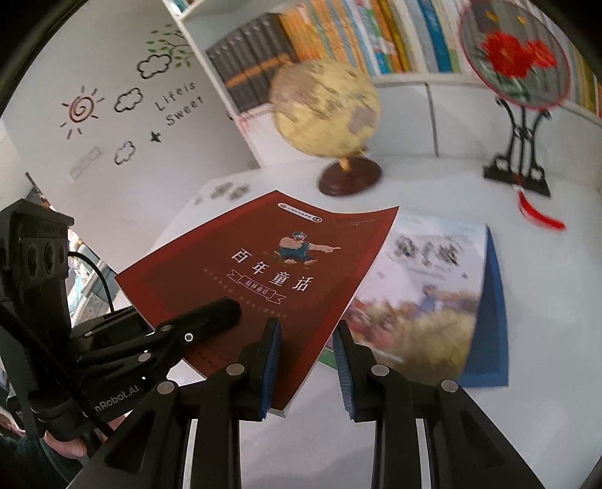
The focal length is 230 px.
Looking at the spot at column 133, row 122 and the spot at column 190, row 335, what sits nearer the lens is the spot at column 190, row 335.
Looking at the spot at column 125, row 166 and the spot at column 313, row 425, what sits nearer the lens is the spot at column 313, row 425.
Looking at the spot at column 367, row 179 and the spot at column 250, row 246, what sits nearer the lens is the spot at column 250, row 246.
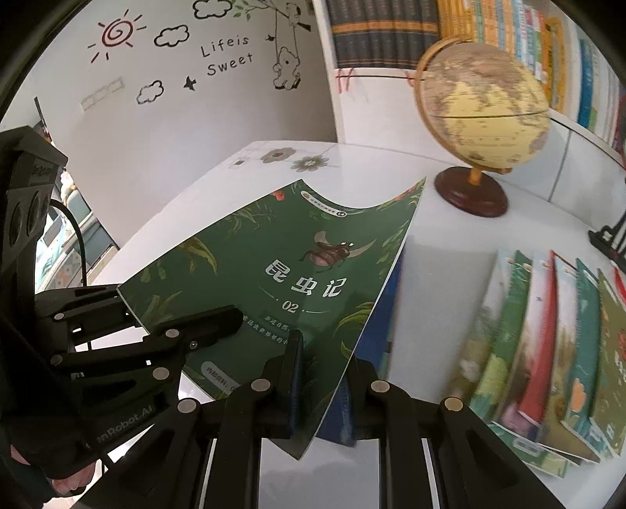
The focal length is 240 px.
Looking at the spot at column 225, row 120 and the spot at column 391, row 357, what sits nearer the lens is the spot at column 391, row 357.
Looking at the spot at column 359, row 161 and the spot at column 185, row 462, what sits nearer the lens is the spot at column 185, row 462.
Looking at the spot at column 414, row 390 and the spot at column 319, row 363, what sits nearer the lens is the spot at column 319, row 363.
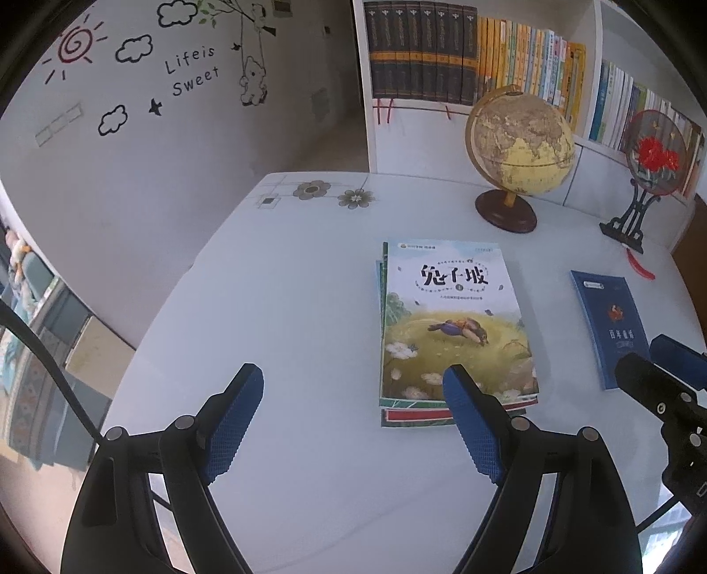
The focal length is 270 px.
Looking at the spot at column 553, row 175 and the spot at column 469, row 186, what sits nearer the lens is the spot at column 553, row 175.
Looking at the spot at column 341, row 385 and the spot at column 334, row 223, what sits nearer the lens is the spot at column 341, row 385.
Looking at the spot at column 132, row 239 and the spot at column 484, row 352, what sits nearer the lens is the spot at column 484, row 352.
